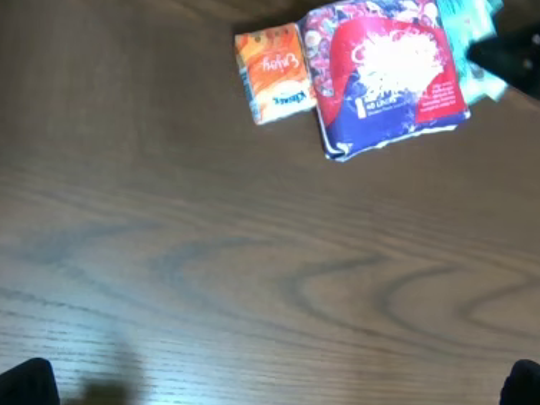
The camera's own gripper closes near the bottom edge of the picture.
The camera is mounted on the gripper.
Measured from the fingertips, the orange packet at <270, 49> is 34.4 cm away.
